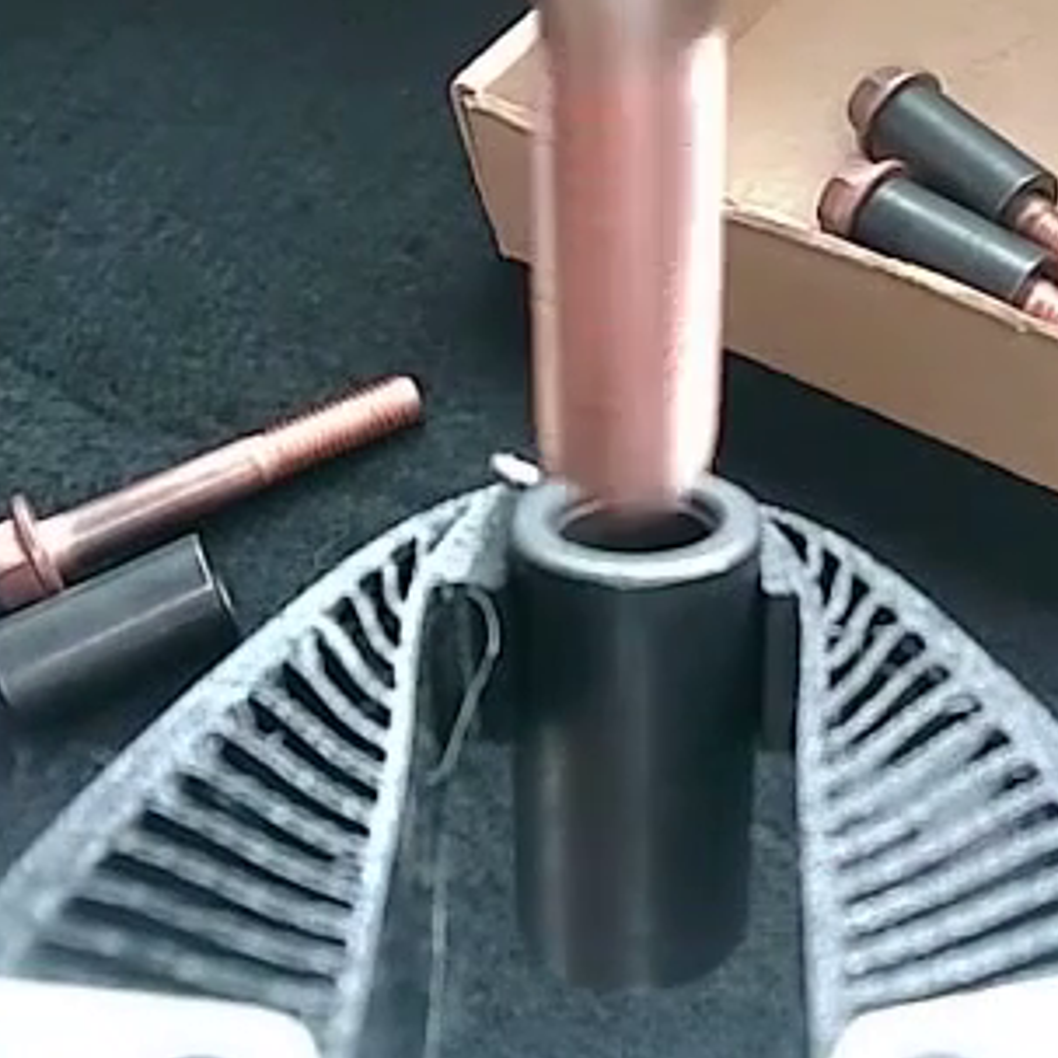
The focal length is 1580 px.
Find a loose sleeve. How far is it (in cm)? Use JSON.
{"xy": [113, 626], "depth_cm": 25.8}
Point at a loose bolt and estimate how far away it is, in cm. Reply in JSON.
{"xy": [207, 480], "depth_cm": 28.1}
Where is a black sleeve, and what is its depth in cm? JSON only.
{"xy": [626, 741], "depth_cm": 11.8}
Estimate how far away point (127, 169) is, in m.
0.388
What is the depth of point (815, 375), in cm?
29.0
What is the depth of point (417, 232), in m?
0.352
